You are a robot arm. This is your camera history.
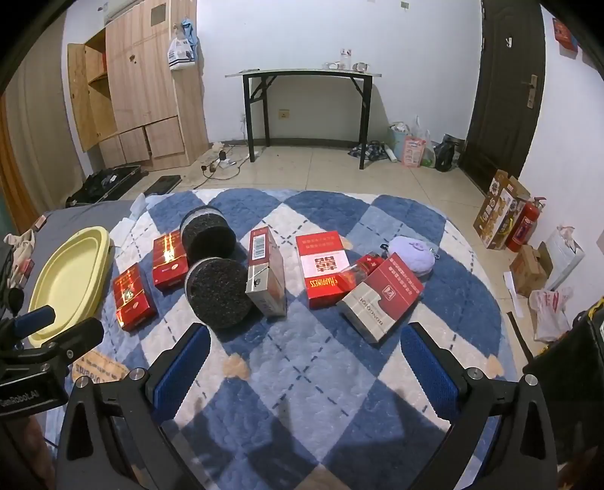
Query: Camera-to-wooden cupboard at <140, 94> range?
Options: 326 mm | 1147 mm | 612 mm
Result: 1147 mm
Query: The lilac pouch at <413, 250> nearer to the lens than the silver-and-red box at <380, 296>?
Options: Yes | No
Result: No
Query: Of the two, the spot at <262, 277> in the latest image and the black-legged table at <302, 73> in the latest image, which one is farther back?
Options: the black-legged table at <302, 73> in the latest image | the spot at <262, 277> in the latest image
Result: the black-legged table at <302, 73> in the latest image
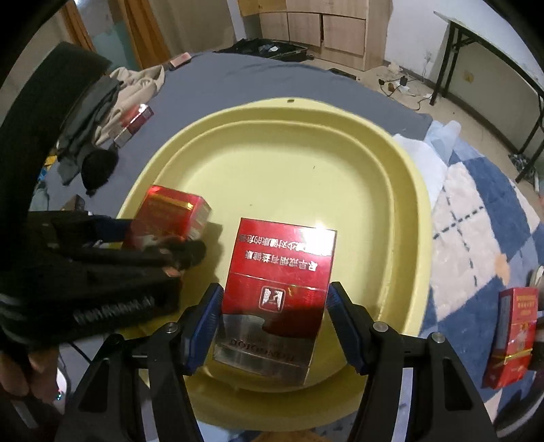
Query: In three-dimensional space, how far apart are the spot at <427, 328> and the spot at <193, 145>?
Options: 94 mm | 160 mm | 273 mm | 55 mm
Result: 273 mm
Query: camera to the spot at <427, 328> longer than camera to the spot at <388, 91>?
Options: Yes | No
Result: No
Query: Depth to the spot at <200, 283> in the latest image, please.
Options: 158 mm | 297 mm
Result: 158 mm
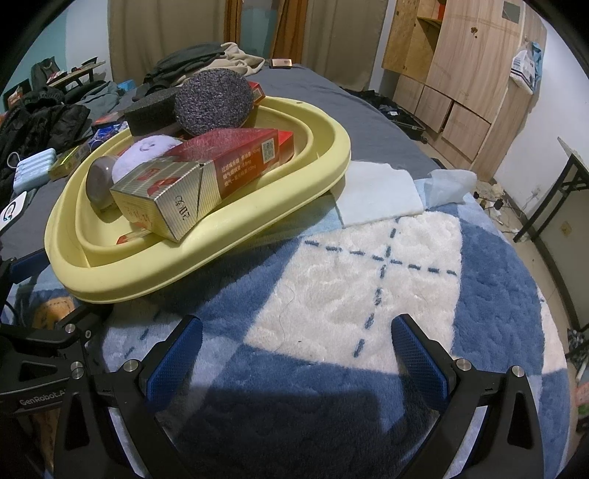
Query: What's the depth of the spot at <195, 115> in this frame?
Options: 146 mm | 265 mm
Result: 146 mm
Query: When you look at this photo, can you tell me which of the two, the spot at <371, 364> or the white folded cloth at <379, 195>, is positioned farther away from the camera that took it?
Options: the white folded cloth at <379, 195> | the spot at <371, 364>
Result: the white folded cloth at <379, 195>
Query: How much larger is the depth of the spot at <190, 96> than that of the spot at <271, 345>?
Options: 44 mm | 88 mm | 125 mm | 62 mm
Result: 44 mm
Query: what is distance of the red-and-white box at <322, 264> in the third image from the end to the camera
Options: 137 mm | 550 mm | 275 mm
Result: 275 mm
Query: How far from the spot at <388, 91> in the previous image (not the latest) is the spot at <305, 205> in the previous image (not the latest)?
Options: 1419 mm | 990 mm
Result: 1419 mm
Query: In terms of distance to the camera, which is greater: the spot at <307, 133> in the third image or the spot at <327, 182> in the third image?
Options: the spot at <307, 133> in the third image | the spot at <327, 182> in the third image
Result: the spot at <307, 133> in the third image
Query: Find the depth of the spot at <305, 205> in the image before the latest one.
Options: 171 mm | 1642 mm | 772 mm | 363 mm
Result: 171 mm
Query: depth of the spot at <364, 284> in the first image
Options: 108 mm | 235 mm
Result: 235 mm
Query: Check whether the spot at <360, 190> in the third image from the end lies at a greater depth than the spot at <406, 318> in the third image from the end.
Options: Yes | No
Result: Yes
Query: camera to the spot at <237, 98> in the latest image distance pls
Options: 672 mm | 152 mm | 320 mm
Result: 152 mm
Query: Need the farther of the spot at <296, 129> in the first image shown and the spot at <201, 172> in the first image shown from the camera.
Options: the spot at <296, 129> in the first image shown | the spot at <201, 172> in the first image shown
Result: the spot at <296, 129> in the first image shown
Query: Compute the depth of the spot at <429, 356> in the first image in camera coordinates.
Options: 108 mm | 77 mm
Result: 77 mm
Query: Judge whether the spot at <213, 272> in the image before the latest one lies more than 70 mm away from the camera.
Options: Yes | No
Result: Yes
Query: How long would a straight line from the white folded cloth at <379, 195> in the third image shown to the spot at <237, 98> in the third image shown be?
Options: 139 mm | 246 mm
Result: 139 mm
